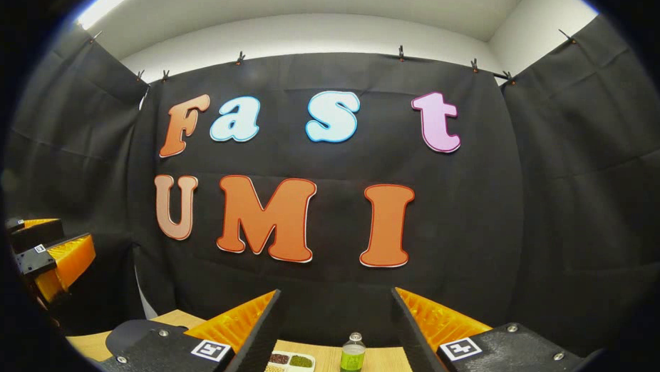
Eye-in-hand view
| farthest of the spot at (x=486, y=153) and the small bottle near (x=352, y=358) | The spot at (x=486, y=153) |
| the spot at (x=168, y=138) camera depth | 81.6 cm |
| farther object (the spot at (x=465, y=312) | the spot at (x=208, y=93)) | The spot at (x=208, y=93) |
| the spot at (x=318, y=130) distance from lens | 76.0 cm |
